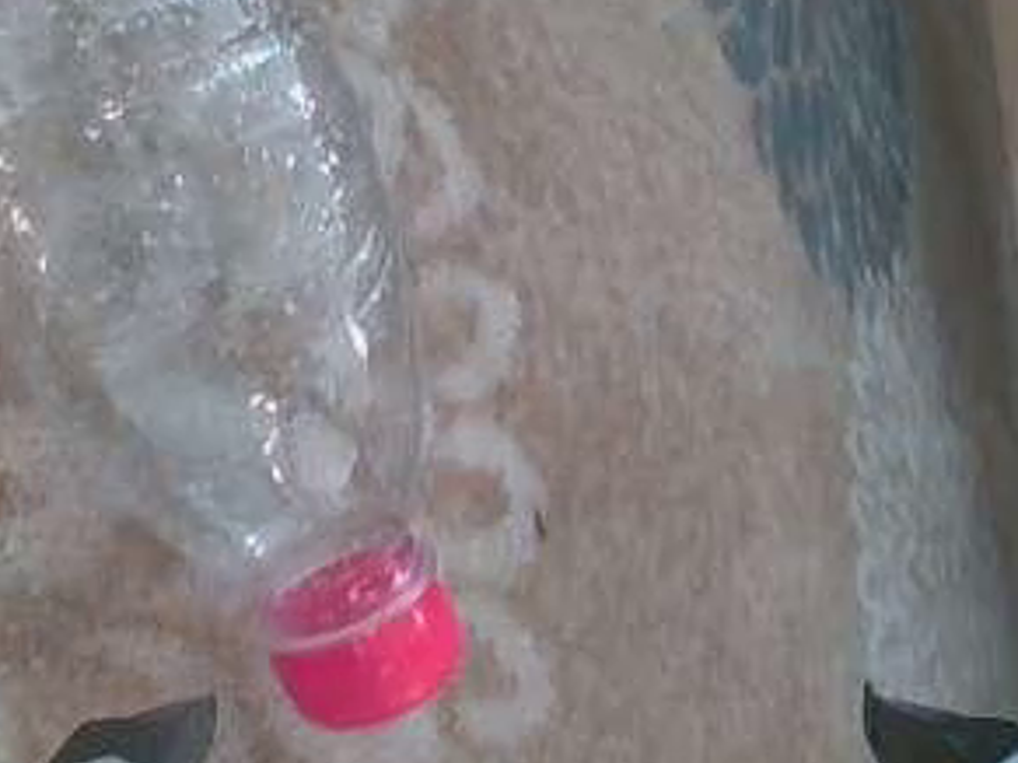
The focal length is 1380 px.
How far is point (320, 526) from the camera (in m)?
0.209
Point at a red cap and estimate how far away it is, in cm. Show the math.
Pixel: (365, 642)
Edge pixels: (330, 569), (402, 713)
Size in the image = √((402 − 330)² + (713 − 569)²) = 161 px
Actual size ≈ 2.6 cm
Distance = focal length × actual size ÷ size in the image = 1380 × 2.6 ÷ 161 = 22.3 cm
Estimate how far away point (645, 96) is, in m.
0.467
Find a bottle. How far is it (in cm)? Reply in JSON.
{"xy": [264, 442], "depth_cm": 20.3}
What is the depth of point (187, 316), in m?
0.197
